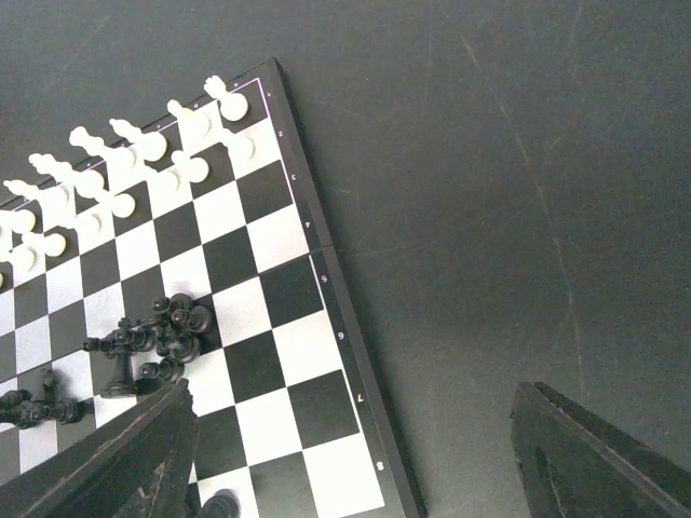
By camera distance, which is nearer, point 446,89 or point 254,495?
point 254,495

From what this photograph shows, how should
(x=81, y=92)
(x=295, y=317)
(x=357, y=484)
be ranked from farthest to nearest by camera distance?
(x=81, y=92) → (x=295, y=317) → (x=357, y=484)

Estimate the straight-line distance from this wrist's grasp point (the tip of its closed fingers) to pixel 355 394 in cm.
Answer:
11.5

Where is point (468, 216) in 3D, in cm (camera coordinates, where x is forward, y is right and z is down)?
(22.5, 6.7, -2.3)

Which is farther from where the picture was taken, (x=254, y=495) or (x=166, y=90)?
(x=166, y=90)

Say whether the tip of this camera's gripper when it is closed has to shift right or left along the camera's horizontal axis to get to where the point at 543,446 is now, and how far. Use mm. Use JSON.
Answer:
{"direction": "right", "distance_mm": 36}

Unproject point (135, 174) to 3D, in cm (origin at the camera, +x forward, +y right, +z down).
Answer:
(28.6, -14.0, -5.9)

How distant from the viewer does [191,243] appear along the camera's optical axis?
25.8 cm

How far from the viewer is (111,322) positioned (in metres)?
0.264

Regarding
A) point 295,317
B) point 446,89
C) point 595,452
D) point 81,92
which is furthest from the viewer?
point 81,92

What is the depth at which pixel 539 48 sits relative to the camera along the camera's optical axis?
0.234 metres

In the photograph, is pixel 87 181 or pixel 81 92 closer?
pixel 87 181

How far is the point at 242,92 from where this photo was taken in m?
0.274

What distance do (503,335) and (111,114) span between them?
32.9cm

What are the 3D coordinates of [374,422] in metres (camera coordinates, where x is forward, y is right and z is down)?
(0.200, 0.016, 0.077)

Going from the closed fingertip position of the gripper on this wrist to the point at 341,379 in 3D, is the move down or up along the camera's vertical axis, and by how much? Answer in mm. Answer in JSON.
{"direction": "down", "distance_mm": 26}

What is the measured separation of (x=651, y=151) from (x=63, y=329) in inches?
14.03

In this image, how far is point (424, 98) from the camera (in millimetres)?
249

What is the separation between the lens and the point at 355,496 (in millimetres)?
195

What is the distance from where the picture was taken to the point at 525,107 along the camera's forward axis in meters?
0.229

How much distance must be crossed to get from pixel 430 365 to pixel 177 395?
0.500 ft

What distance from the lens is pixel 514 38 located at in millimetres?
240

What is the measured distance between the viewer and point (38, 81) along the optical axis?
377 millimetres

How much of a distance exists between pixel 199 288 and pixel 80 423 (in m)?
0.111

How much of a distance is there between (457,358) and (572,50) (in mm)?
178

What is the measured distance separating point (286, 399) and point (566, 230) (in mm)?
164

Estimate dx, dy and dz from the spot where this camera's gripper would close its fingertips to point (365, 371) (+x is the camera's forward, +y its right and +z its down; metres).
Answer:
(0.112, 0.009, 0.021)
